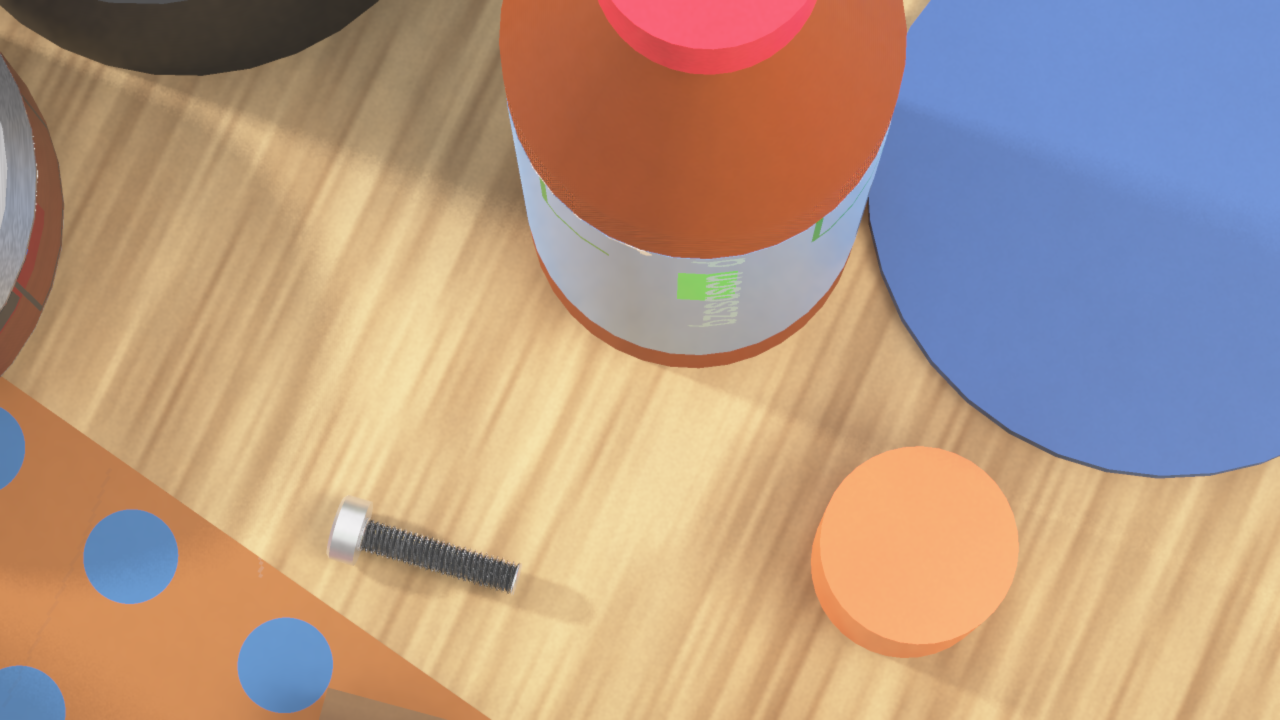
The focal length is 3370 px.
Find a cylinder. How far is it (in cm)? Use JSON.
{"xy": [914, 552], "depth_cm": 54.5}
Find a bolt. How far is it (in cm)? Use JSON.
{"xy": [412, 548], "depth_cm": 56.9}
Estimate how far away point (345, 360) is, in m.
0.582
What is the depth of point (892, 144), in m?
0.584
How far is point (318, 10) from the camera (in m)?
0.574
